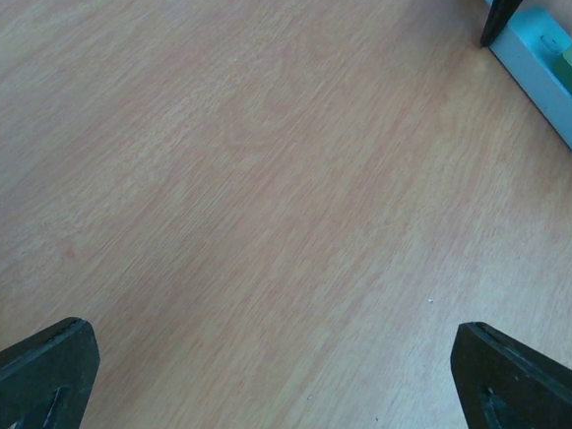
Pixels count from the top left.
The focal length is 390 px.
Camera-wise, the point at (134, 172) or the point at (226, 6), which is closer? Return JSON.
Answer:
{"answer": "point at (134, 172)"}
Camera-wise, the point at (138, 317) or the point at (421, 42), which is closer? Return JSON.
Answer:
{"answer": "point at (138, 317)"}
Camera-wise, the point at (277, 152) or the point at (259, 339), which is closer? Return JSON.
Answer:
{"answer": "point at (259, 339)"}
